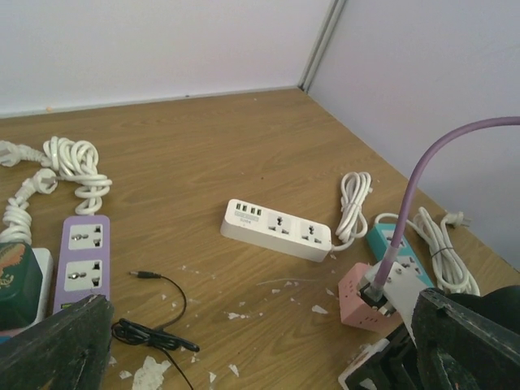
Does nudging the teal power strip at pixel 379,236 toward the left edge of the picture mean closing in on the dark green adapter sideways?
Yes.
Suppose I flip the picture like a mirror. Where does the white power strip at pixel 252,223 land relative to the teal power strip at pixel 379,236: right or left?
Right.
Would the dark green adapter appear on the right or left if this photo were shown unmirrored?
Left.
